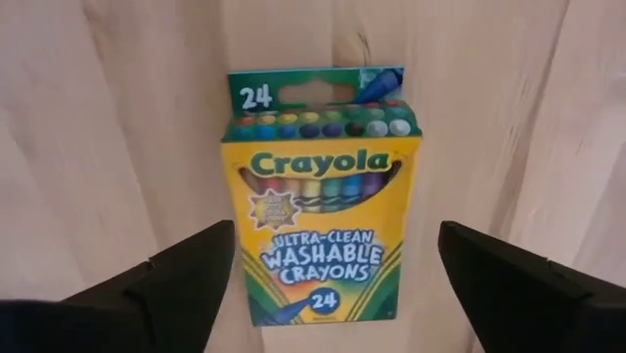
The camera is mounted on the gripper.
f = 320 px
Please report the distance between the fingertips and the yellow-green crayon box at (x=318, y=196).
About 0.6 inches from the yellow-green crayon box at (x=318, y=196).
